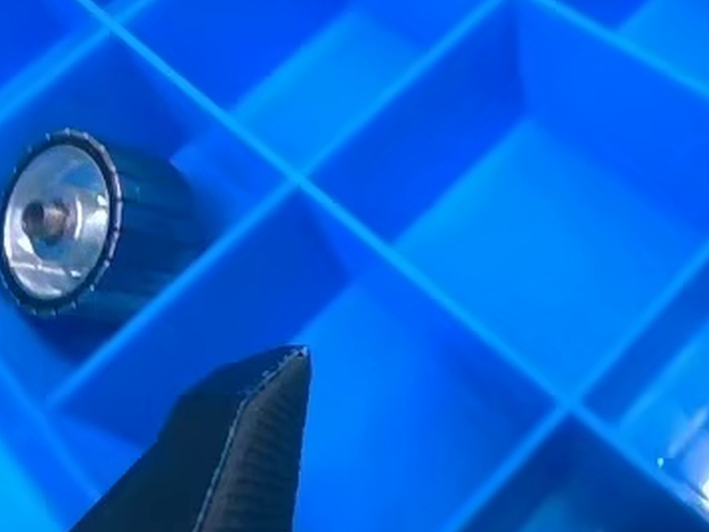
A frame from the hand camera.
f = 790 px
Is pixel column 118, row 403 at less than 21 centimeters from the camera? Yes.
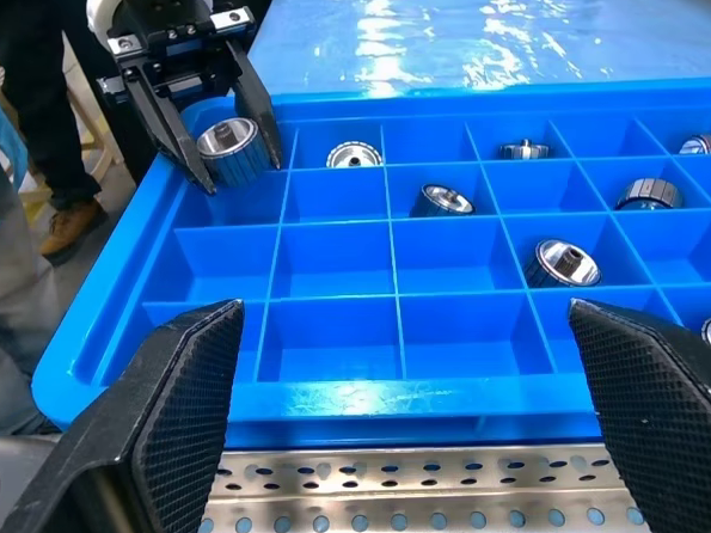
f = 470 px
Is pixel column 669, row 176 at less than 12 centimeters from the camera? No.
